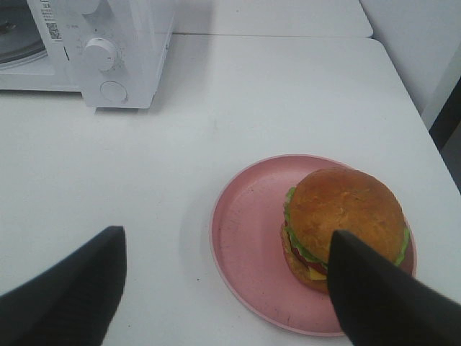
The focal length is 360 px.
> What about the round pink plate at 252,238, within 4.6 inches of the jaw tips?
No.
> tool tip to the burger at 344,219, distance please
From the fingertips, the distance to the burger at 344,219 comes to 7.3 inches.
